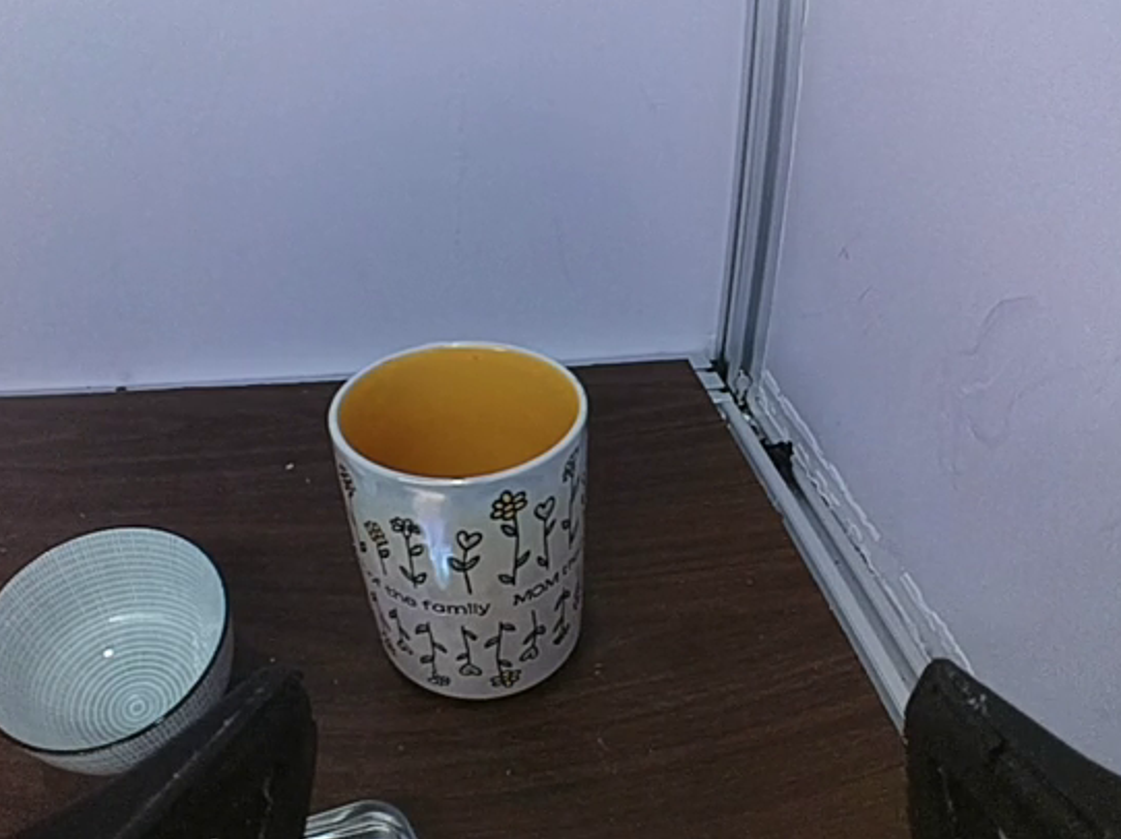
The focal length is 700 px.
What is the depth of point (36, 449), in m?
0.368
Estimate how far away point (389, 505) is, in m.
0.204
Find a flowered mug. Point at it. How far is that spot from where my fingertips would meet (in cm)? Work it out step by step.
Where the fingertips would meet: pixel (607, 716), depth ≈ 9.2 cm
Flowered mug: pixel (464, 515), depth ≈ 20.3 cm
Ahead = object depth - fingertip depth = 20.3 - 9.2 = 11.1 cm
Right of the fingertips ≈ -4.1 cm
Down from the fingertips ≈ -0.3 cm
Straight-line distance = sqrt(ahead^2 + right^2 + down^2) = sqrt(11.1^2 + (-4.1)^2 + (-0.3)^2) = 11.8 cm
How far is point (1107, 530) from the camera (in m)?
0.213
